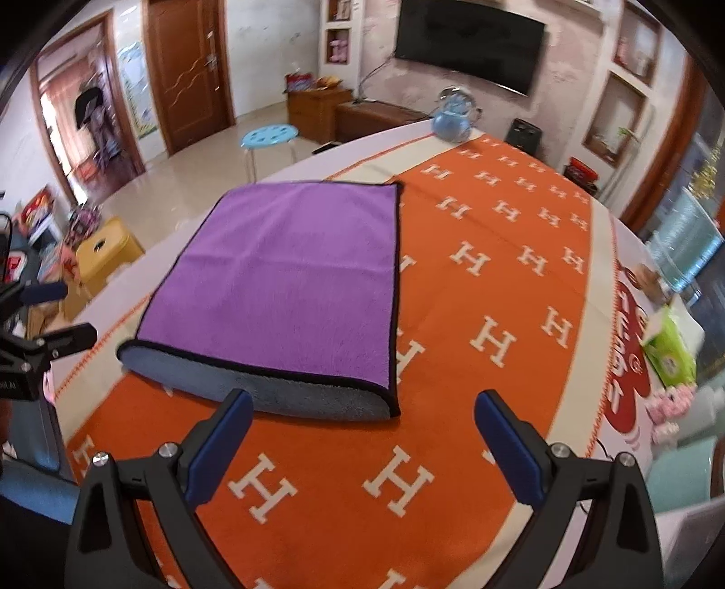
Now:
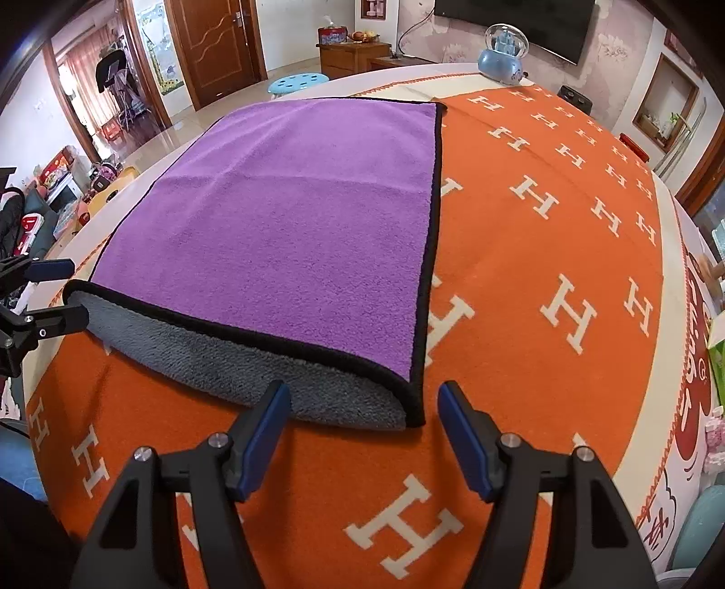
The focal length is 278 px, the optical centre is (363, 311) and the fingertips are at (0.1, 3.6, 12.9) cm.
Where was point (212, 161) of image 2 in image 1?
[230, 243]
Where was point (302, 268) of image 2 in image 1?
[317, 330]
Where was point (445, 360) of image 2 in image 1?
[408, 378]
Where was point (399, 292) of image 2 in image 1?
[378, 341]
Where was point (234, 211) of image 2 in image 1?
[260, 289]
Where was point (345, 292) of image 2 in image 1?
[345, 344]
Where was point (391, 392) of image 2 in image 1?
[380, 396]
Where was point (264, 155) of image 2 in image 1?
[273, 241]
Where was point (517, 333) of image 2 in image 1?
[454, 358]
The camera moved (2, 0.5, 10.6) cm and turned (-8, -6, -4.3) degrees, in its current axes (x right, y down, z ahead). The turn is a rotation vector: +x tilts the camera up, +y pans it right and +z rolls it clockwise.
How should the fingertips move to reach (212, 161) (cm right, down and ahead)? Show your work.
In image 1: (230, 243)
Lens distortion: too large to triangulate
Estimated depth ≈ 21.9 cm
Right of the camera ≈ -15.2 cm
Down from the camera ≈ -15.1 cm
From the fingertips = (right, down, depth) − fingertips = (-15.2, -15.1, 21.9) − (0.1, 3.6, 12.9) = (-15.3, -18.7, 9.0) cm
Would the fingertips close on that exact spot? no
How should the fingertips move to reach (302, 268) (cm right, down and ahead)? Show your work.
In image 1: (317, 330)
Lens distortion: small
Without the rotation = (317, 330) rotated by (8, 6, 4.3) degrees = (347, 289)
Parallax in x = 347 − 302 = 45 px
Pixels from centre = 347 − 363 = -16 px
Depth = (focal length × move right − pixels from centre × move ahead) / parallax = (278 × 2 − (-16) × 10.6) / 45 = (556 − (-169.6)) / 45 = 725.6 / 45 = 16.1 cm
Right of the camera = (x − centre x) × depth / focal length = (302 − 363) × 16.1 / 278 = -3.5 cm
Down from the camera = (y − centre y) × depth / focal length = (268 − 311) × 16.1 / 278 = -2.5 cm
From the fingertips = (right, down, depth) − fingertips = (-3.5, -2.5, 16.1) − (0.1, 3.6, 12.9) = (-3.6, -6.1, 3.2) cm
Would the fingertips close on that exact spot? no
